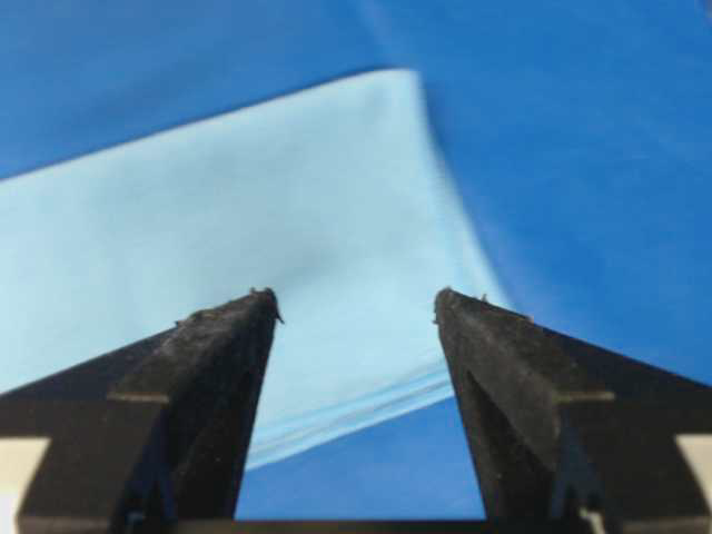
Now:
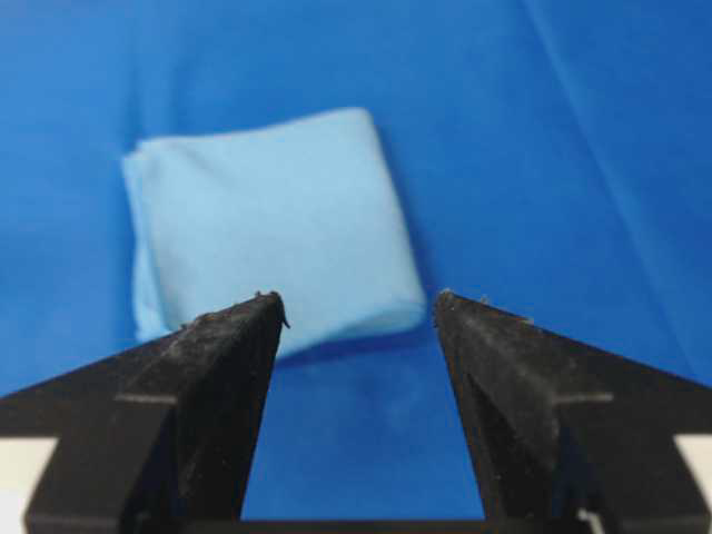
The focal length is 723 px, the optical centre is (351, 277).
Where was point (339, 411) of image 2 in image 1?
out of view
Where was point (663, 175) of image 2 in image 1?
[532, 181]
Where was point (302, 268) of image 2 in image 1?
hidden
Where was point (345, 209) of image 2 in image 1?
[122, 336]
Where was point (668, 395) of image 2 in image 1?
on the gripper
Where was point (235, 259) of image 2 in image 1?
out of view
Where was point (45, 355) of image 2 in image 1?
out of view
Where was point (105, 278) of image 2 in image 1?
out of view
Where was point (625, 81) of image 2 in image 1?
[468, 30]
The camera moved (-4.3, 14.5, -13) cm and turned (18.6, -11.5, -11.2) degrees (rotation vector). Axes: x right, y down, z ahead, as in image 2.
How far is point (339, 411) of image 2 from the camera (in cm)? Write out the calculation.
In image 1: out of view, so can't triangulate
Depth by eye: about 35.6 cm
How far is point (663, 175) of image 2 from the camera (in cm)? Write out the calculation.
In image 1: (532, 181)
Lens distortion: small
Corrected for the turn = (532, 181) rotated by (-18.6, 11.5, 11.2) degrees = (695, 476)
Disparity in y = 476 - 175 = 301 px
Pixels from centre = 476 - 277 = 199 px
Depth = (focal length * move down - pixels from centre * move ahead) / disparity = (723 * 14.5 - 199 * (-13)) / 301 = (10483.5 - (-2587)) / 301 = 13070.5 / 301 = 43.4 cm
